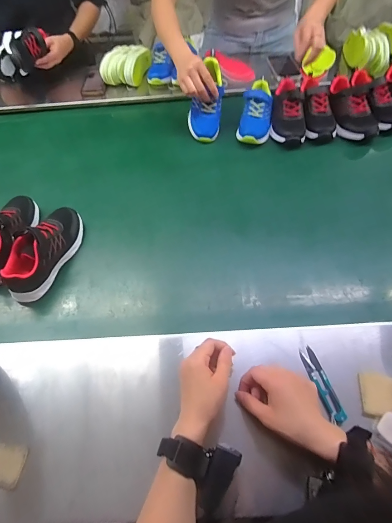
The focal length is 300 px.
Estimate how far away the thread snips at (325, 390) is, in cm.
45.0
